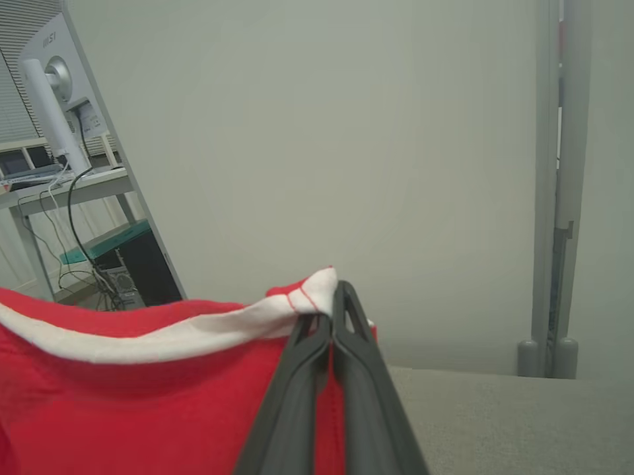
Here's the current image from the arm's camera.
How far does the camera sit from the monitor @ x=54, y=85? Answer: 102.4 centimeters
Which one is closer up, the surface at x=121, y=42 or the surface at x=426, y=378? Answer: The surface at x=426, y=378
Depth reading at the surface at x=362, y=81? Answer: 59.1 centimeters
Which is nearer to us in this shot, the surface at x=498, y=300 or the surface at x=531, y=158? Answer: The surface at x=531, y=158
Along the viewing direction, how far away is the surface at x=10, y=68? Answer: 204.4 centimeters
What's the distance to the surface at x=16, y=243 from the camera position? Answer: 211.3 centimeters
